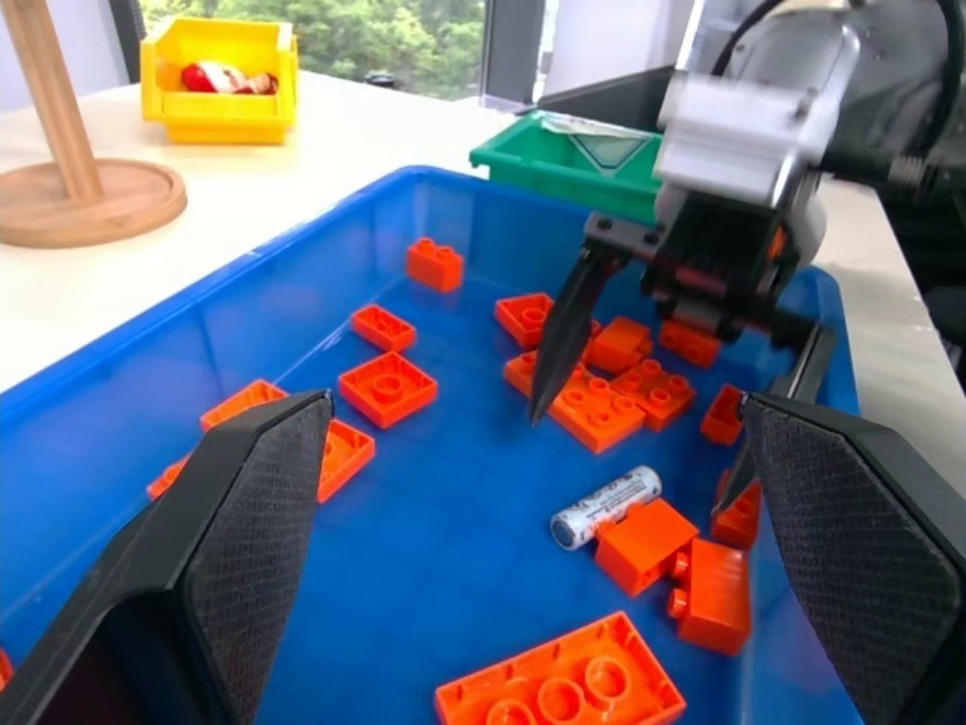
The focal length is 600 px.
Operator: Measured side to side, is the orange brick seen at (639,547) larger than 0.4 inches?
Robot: yes
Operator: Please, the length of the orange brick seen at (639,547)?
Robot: It measures roughly 1.3 inches.
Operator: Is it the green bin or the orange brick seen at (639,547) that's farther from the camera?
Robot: The more distant is the green bin.
